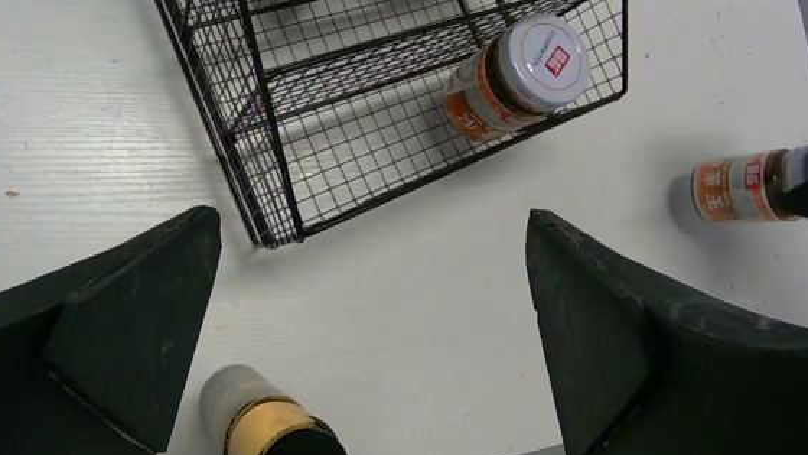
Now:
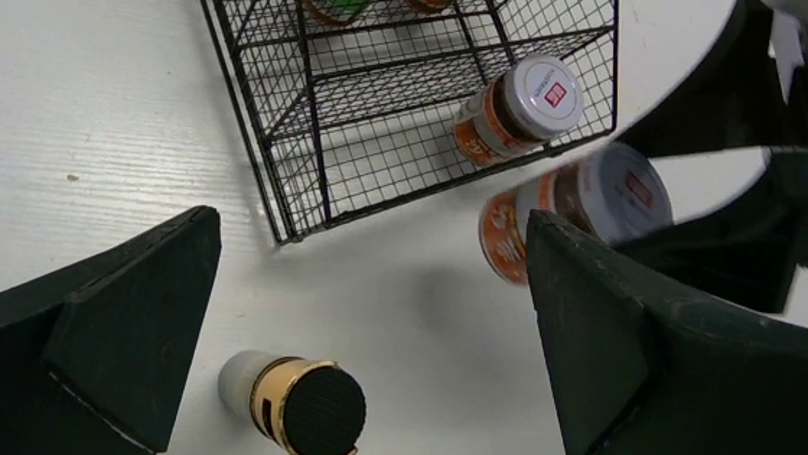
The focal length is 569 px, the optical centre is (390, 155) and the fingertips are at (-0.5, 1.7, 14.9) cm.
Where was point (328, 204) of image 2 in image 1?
[300, 206]
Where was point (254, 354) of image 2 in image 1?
[235, 374]
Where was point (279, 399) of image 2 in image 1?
out of view
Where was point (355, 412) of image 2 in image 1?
out of view
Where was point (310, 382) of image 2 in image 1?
[286, 449]
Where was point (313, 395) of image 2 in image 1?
out of view
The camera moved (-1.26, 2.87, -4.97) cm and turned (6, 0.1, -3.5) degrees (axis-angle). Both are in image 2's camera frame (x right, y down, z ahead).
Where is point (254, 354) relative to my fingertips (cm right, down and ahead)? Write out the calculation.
Same point in image 1: (235, 374)
Lens distortion: small
Without the rotation = (235, 374) rotated by (-6, -0.1, 3.5) degrees = (211, 435)
Disparity in y = 435 - 354 = 81 px
Pixels from centre = 435 - 155 = 280 px
Depth = (focal length * move down - pixels from centre * move ahead) / disparity = (569 * 2.87 - 280 * (-4.97)) / 81 = (1633.03 - (-1391.6)) / 81 = 3024.63 / 81 = 37.3 cm
Right of the camera = (x - centre x) * depth / focal length = (254 - 390) * 37.3 / 569 = -8.9 cm
Down from the camera = (y - centre y) * depth / focal length = (354 - 155) * 37.3 / 569 = 13.0 cm
From the fingertips = (right, down, depth) - fingertips = (-8.9, 13.0, 37.3) - (-0.5, 1.7, 14.9) = (-8.4, 11.3, 22.4) cm
Is that point where the fingertips would close? no
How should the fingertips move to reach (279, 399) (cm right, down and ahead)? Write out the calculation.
Same point in image 1: out of view, so can't triangulate
Depth by eye ≈ 24.1 cm
Right of the camera = (x - centre x) * depth / focal length = (279 - 390) * 24.1 / 569 = -4.7 cm
Down from the camera = (y - centre y) * depth / focal length = (399 - 155) * 24.1 / 569 = 10.3 cm
From the fingertips = (right, down, depth) - fingertips = (-4.7, 10.3, 24.1) - (-0.5, 1.7, 14.9) = (-4.2, 8.6, 9.2) cm
Is that point where the fingertips would close? no
